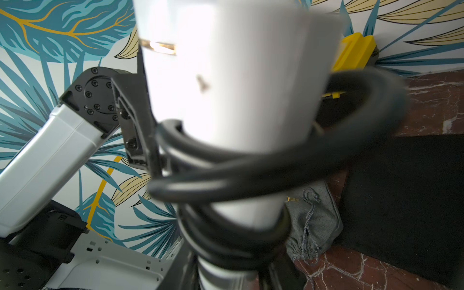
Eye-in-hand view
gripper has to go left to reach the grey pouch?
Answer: Nope
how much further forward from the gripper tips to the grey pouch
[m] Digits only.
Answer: 0.156
